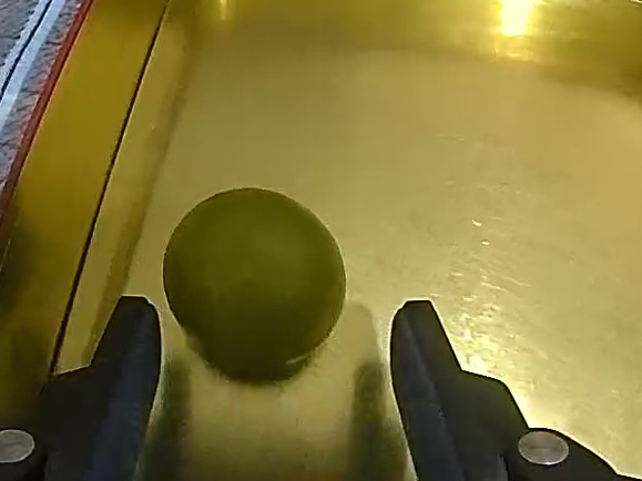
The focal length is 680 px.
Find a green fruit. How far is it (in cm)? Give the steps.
Pixel: (253, 267)
Opposite edges: (186, 214), (317, 345)
Size in the image = √((317 - 186)² + (345 - 214)²) = 185 px
True size ≈ 3.6 cm
Depth = focal length × true size / size in the image = 680 × 3.6 / 185 = 13.2 cm
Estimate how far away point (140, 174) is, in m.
0.166
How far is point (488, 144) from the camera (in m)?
0.171
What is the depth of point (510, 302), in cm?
15.1
